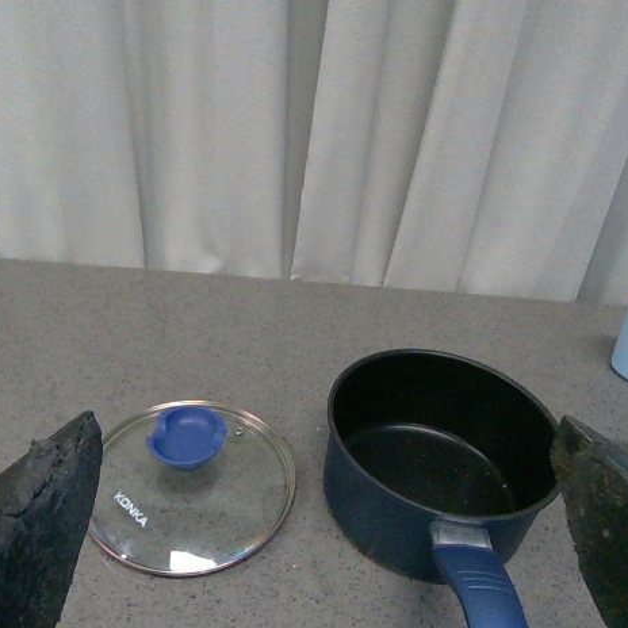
Q: how much to nudge the hand left or right for the pot located at 443,462
a) 14 centimetres left b) 14 centimetres right
A: b
Q: How far is it, along the gripper's heading, from the fingertips to the pot located at 443,462?
a) 58 centimetres b) 12 centimetres c) 27 centimetres
A: c
